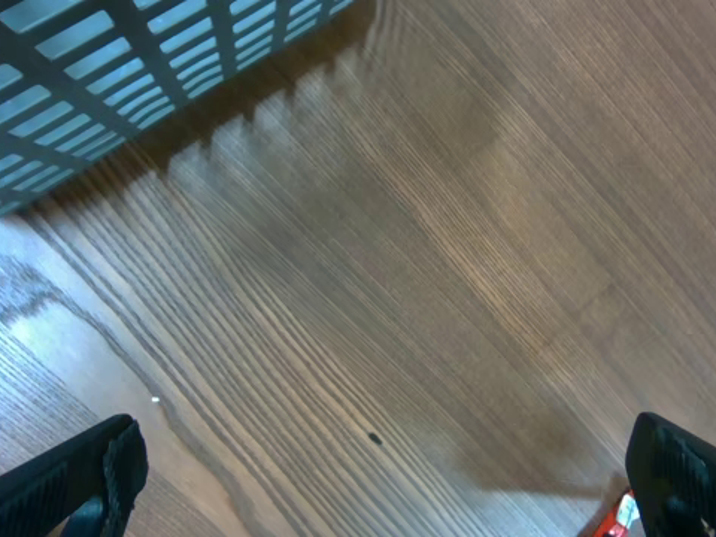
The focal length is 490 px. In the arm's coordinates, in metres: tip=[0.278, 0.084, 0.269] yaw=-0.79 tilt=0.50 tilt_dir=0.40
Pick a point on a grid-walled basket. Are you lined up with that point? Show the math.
Grid-walled basket: pixel (46, 76)
Going straight down, the gripper lands at: (311, 314)
Error right in the image ~ -0.108 m
Error up in the image ~ 0.106 m
Image right, in the arm's axes = (cos(yaw), sin(yaw)) = (cos(-0.79), sin(-0.79)) = (0.704, -0.710)
Image up, in the arm's axes = (-sin(yaw), cos(yaw)) = (0.710, 0.704)
Move = error right * image right + error up * image up = -0.108 * (0.704, -0.710) + 0.106 * (0.710, 0.704) = (-0.001, 0.151) m
Goal = tip + move = (0.278, 0.084) + (-0.001, 0.151) = (0.277, 0.235) m
Length of the move = sqrt((-0.001)**2 + 0.151**2) = 0.151 m
Lined up (within 0.02 m)? 0.151 >= 0.02, so no
